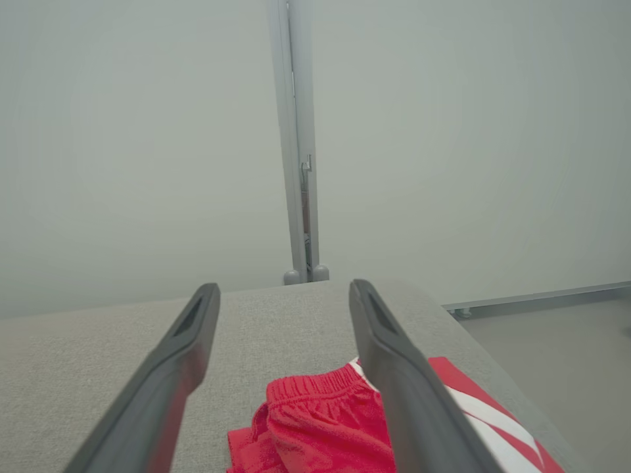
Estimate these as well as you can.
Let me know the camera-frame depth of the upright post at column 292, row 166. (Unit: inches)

26.2

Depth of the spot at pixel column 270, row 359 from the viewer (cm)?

31.2

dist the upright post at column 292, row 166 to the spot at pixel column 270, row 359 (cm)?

44.0

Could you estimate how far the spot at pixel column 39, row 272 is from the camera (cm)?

65.7

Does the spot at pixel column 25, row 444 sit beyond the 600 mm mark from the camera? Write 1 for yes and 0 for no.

0

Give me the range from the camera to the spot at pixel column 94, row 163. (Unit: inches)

23.0

